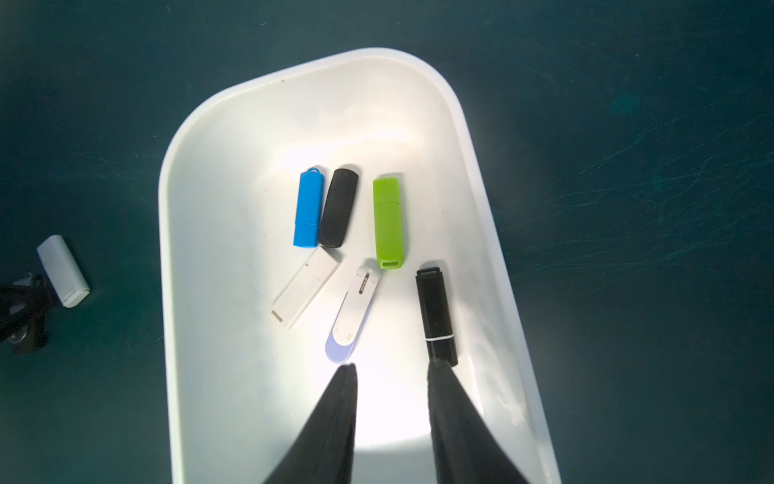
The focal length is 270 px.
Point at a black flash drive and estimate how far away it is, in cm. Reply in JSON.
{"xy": [342, 188], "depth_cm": 19.9}
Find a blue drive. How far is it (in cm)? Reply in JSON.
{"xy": [313, 180], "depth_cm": 20.1}
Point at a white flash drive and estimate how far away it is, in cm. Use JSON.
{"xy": [353, 313], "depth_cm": 19.0}
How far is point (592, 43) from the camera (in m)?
0.206
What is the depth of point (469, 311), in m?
0.177
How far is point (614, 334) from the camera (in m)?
0.173
